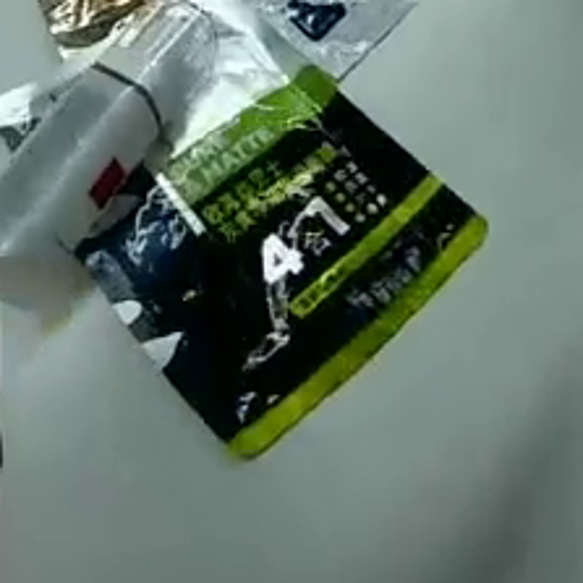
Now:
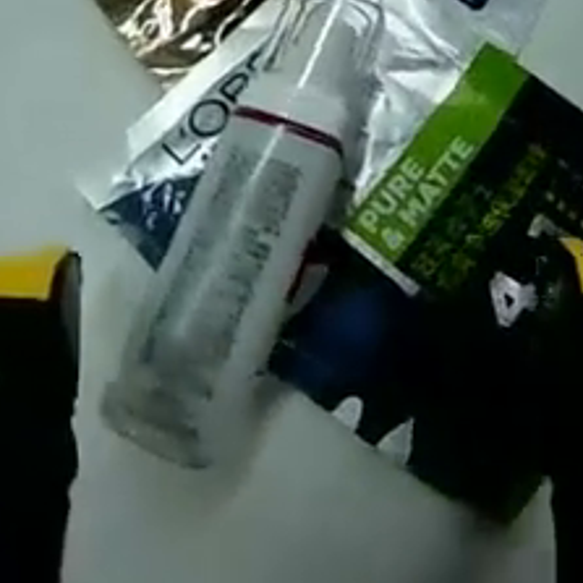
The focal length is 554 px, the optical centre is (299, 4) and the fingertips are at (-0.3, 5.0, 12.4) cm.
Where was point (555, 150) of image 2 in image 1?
[348, 153]
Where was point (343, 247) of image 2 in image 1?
[154, 186]
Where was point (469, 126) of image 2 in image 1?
[275, 120]
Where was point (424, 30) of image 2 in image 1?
[260, 48]
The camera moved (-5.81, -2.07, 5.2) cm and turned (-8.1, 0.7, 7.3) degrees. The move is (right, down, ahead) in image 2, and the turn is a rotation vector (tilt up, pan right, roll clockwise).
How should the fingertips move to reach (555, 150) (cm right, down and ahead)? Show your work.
Match in image 1: (348, 153)
Lens distortion: too large to triangulate
Depth by eye ≈ 15.3 cm
Right of the camera ≈ 7.9 cm
Down from the camera ≈ 4.5 cm
From the fingertips = (right, down, depth) - fingertips = (7.9, 4.5, 15.3) - (-0.3, 5.0, 12.4) = (8.2, -0.5, 2.9) cm
Between the fingers? no
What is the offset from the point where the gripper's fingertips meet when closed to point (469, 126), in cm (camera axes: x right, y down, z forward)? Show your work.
Match in image 1: (275, 120)
Lens distortion: small
Corrected for the turn = (275, 120) rotated by (8.1, -0.7, -7.3) degrees = (278, 43)
Shift in x = 278 - 469 = -191 px
Pixels from centre = 278 - 299 = -21 px
Depth = (focal length * move right - pixels from centre * move ahead) / shift = (554 * (-5.81) - (-21) * 5.2) / (-191) = (-3218.74 - (-109.2)) / (-191) = -3109.54 / (-191) = 16.3 cm
Right of the camera ≈ 5.3 cm
Down from the camera ≈ 3.8 cm
From the fingertips = (right, down, depth) - fingertips = (5.3, 3.8, 16.3) - (-0.3, 5.0, 12.4) = (5.6, -1.2, 3.9) cm
Between the fingers? no
